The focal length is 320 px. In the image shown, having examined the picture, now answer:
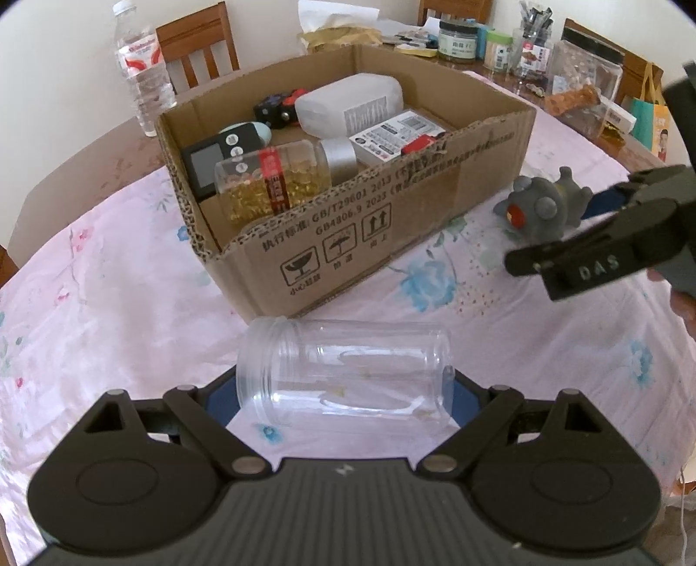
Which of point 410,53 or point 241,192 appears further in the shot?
point 410,53

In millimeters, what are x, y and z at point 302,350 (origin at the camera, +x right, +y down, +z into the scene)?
(-17, 24, 132)

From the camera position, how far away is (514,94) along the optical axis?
367 millimetres

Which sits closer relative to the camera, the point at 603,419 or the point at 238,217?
the point at 603,419

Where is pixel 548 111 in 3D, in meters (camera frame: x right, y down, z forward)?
(0.284, -0.253, 0.332)

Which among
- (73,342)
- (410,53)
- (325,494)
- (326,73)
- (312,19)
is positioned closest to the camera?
(325,494)

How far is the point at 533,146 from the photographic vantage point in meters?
0.285

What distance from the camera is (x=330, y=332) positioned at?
0.454 feet

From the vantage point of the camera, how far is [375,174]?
14.3cm

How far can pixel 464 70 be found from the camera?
16.65 inches

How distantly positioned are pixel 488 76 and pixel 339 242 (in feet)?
1.564

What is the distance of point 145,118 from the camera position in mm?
340

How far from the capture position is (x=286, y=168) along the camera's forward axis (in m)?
0.186

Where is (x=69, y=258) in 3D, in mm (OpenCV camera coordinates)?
(-280, -35, 241)

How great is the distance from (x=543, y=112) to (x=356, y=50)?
265 millimetres

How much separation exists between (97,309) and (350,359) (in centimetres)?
21.2

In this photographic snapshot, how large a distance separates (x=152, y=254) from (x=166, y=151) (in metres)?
0.085

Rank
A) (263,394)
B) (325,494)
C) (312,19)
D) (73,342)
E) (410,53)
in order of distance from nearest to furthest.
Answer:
(325,494)
(263,394)
(73,342)
(312,19)
(410,53)

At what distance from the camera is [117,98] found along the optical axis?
77.9 cm

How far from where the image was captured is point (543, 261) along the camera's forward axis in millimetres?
153

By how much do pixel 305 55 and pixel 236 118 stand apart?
0.106 metres

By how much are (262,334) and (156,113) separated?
1.329ft

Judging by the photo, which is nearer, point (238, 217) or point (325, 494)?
point (325, 494)
